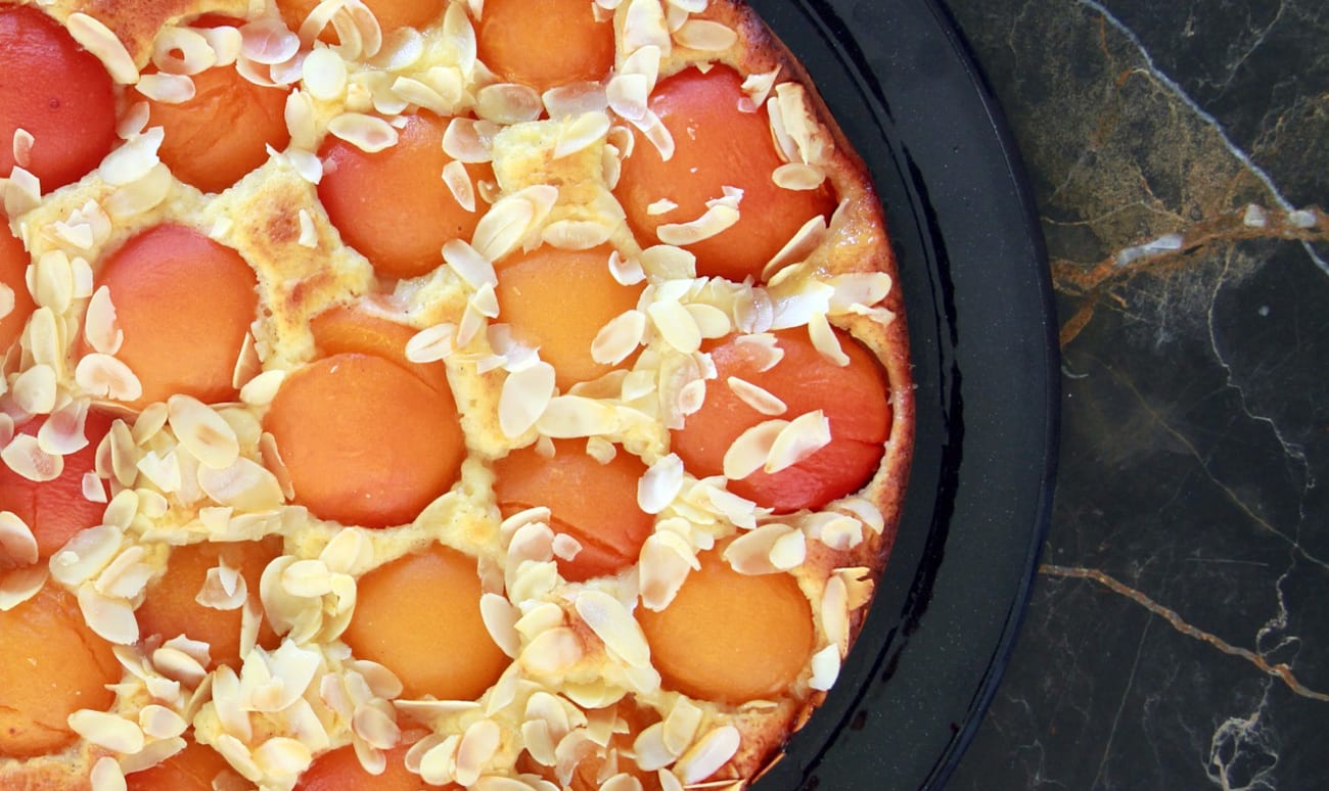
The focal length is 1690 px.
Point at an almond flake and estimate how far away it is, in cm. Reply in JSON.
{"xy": [700, 225], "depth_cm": 36.5}
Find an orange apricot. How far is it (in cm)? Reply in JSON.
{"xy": [709, 171], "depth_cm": 36.6}
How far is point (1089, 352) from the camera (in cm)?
44.2
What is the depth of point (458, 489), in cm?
36.9
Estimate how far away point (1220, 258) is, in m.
0.437
